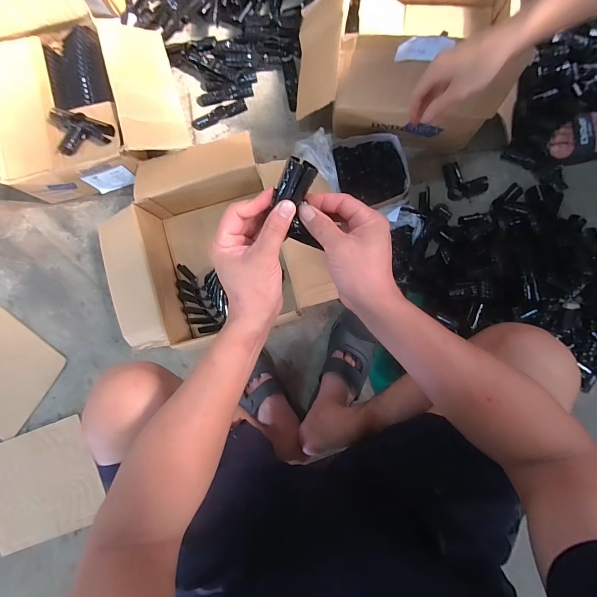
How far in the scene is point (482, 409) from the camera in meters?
0.329

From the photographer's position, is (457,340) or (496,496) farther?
(496,496)

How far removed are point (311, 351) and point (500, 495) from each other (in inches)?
17.29

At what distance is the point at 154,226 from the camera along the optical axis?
74.1 cm

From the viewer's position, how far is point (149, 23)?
0.823m

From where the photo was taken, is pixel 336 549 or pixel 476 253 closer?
pixel 336 549

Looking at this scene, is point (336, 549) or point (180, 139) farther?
point (180, 139)

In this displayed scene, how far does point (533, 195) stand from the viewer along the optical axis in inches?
28.91

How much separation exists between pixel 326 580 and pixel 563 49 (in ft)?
3.651

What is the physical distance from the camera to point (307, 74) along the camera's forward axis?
28.90 inches

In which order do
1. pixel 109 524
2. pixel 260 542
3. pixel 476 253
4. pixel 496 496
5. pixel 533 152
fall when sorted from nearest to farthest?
pixel 109 524
pixel 496 496
pixel 260 542
pixel 476 253
pixel 533 152

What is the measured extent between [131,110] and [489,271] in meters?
0.824

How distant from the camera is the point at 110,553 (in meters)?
0.291

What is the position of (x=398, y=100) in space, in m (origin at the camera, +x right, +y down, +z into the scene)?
(0.203, -0.402, 0.660)

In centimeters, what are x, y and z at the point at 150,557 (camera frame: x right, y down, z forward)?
(-13.5, 23.6, 29.5)

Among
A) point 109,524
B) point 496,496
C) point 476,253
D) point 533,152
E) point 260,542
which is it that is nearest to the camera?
point 109,524

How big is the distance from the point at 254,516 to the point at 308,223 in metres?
0.500

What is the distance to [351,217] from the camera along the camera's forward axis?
0.346 m

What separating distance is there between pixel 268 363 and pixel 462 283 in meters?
0.458

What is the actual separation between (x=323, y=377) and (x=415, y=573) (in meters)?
0.355

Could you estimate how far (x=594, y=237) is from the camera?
0.677 metres

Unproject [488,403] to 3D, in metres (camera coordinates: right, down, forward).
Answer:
(0.190, 0.105, 0.325)

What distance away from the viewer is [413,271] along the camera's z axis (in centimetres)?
74.4
